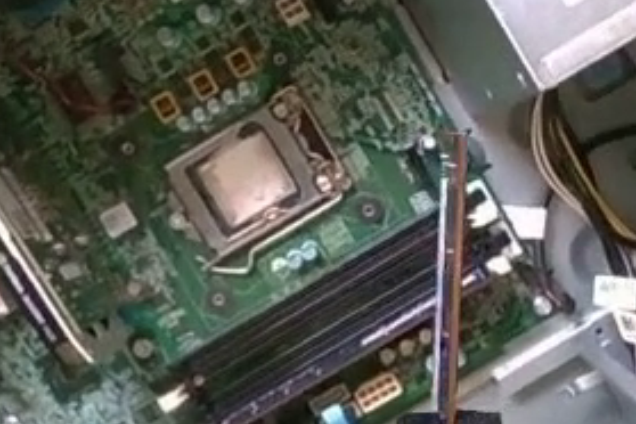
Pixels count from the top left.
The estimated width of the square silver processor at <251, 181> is 68 millimeters.
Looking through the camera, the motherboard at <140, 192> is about 387 millimeters away.
